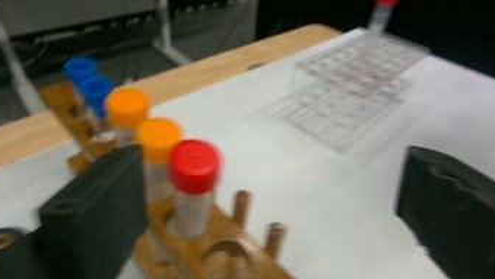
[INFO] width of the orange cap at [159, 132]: 0.019 m
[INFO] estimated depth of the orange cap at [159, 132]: 0.144 m
